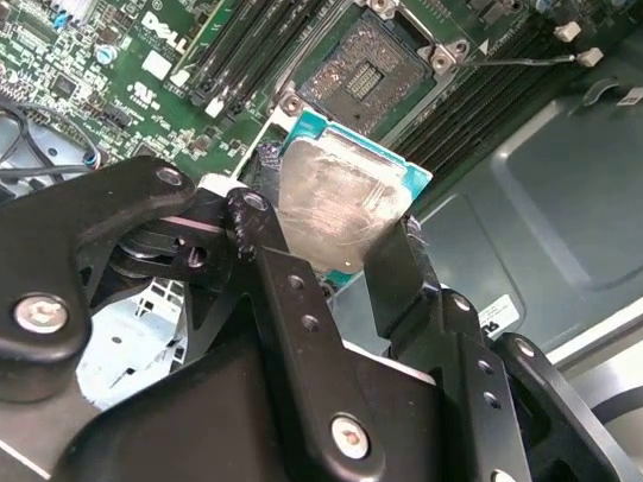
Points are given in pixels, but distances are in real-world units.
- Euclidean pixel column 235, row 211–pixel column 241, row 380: 0.046 m
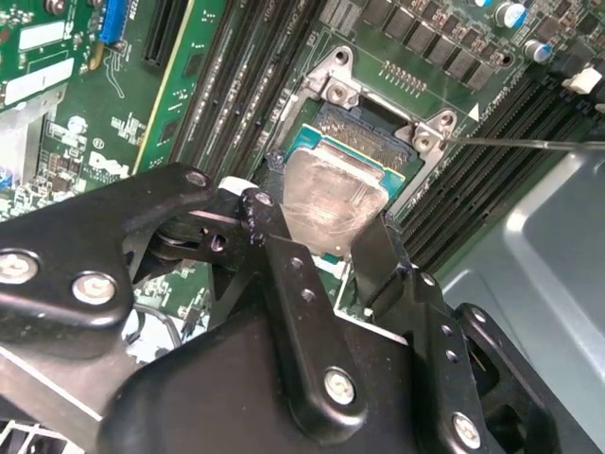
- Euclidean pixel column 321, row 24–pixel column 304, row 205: 0.072 m
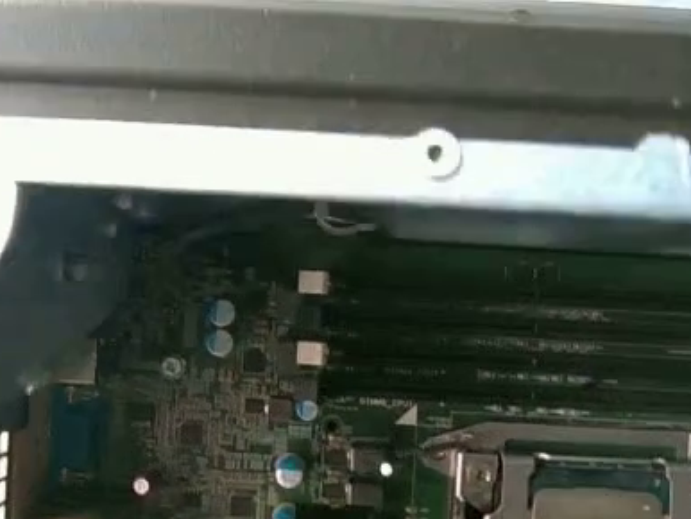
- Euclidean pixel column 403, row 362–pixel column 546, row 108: 0.154 m
